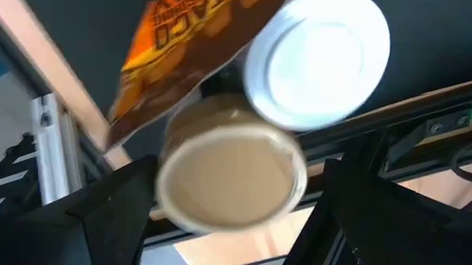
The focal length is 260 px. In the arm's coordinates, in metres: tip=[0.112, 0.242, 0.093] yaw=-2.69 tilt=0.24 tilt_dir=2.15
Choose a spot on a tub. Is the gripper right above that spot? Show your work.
Tub: at (229, 176)
Going straight down, the gripper lands at: (243, 166)
Error right in the image: about -0.006 m
Error up in the image: about -0.001 m
Image right, in the arm's axes = (cos(yaw), sin(yaw)) = (cos(-2.69), sin(-2.69)) = (-0.900, -0.436)
Image up, in the arm's axes = (-sin(yaw), cos(yaw)) = (0.436, -0.900)
Move = error right * image right + error up * image up = -0.006 * (-0.900, -0.436) + (-0.001) * (0.436, -0.900) = (0.005, 0.004) m
New position = tip + move = (0.112, 0.242) + (0.005, 0.004) = (0.117, 0.246) m
Length of the move = sqrt(0.005^2 + 0.004^2) = 0.006 m
Lined up (within 0.02 m)? 0.006 < 0.02, so yes
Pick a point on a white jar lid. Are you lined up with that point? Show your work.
White jar lid: at (319, 52)
Going straight down, the gripper lands at: (243, 166)
Error right in the image: about 0.021 m
Error up in the image: about 0.049 m
Image right, in the arm's axes = (cos(yaw), sin(yaw)) = (cos(-2.69), sin(-2.69)) = (-0.900, -0.436)
Image up, in the arm's axes = (-sin(yaw), cos(yaw)) = (0.436, -0.900)
Move = error right * image right + error up * image up = 0.021 * (-0.900, -0.436) + 0.049 * (0.436, -0.900) = (0.002, -0.053) m
New position = tip + move = (0.112, 0.242) + (0.002, -0.053) = (0.114, 0.189) m
Length of the move = sqrt(0.002^2 + (-0.053)^2) = 0.053 m
Lined up (within 0.02 m)? 0.053 >= 0.02, so no
